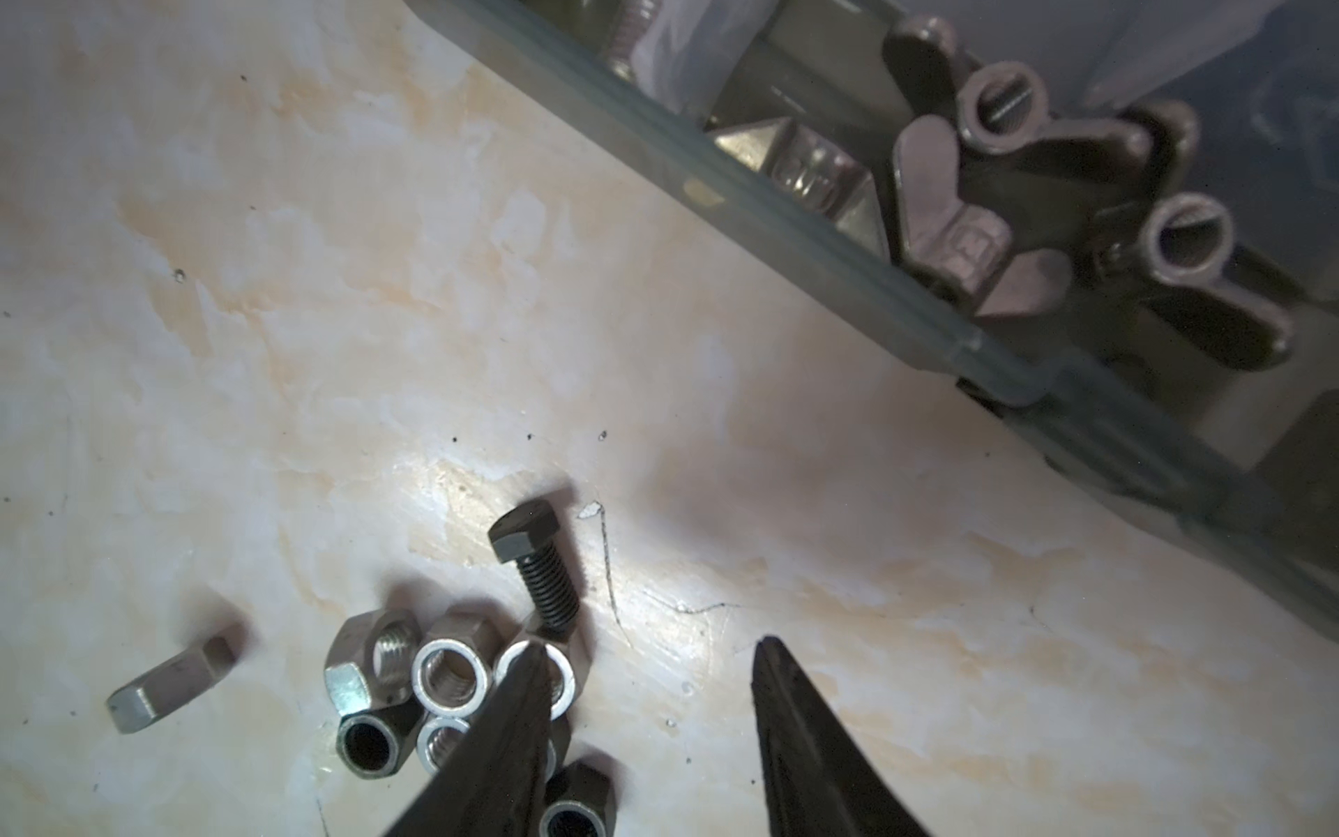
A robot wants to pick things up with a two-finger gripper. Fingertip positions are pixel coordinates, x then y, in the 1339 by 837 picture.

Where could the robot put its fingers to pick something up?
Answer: [[176, 610], [226, 715]]

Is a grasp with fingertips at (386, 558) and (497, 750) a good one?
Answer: Yes

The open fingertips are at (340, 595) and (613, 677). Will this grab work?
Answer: Yes

